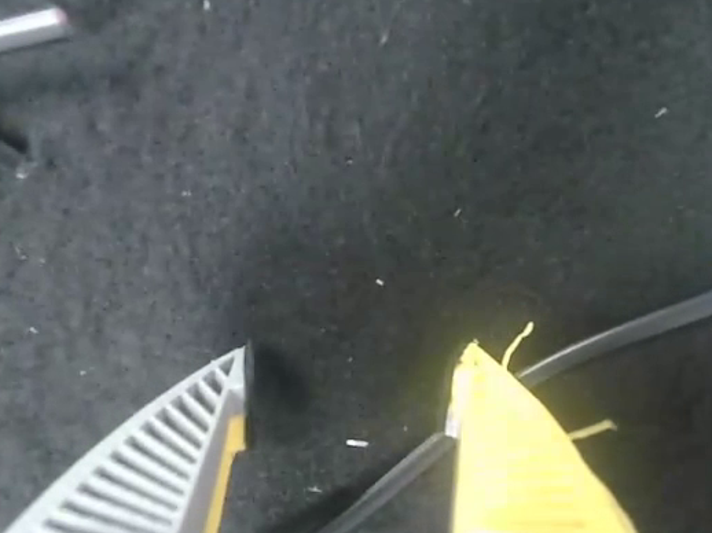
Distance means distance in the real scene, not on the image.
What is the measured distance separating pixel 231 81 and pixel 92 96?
0.084ft

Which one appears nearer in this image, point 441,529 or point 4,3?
point 4,3

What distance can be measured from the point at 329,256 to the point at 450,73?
4.1cm

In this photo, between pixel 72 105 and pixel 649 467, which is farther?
pixel 649 467

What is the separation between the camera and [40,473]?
121 millimetres

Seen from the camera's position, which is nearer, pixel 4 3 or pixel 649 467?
pixel 4 3

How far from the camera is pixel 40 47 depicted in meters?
0.11

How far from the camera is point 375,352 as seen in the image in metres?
0.12

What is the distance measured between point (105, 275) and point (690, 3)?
4.80 inches

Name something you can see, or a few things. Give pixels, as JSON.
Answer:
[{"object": "black cable", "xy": [377, 489]}]

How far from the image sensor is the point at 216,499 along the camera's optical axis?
9.4 centimetres

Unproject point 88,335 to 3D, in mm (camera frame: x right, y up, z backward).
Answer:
(-52, -13, -119)

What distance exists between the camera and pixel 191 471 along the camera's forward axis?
0.09 m

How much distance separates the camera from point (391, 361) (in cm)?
12.5

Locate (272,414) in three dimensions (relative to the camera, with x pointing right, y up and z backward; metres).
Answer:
(-0.017, -0.030, -0.124)

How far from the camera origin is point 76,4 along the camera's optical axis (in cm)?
11.1

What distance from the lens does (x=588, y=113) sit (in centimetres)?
12.3
